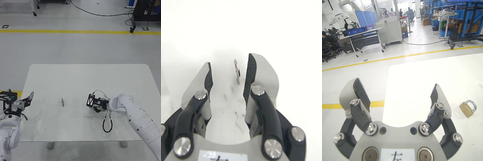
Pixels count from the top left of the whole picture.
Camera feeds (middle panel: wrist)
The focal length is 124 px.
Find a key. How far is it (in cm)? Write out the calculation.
Pixel: (238, 73)
Edge pixels: (235, 59), (239, 84)
Apparent span = √((239 − 235)² + (84 − 59)²) = 25 px
Real span ≈ 3.0 cm
Distance from the camera = focal length × real span ÷ apparent span = 124 × 3.0 ÷ 25 = 14.9 cm
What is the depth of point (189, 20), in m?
0.145
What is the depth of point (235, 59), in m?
0.149
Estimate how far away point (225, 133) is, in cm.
14.4
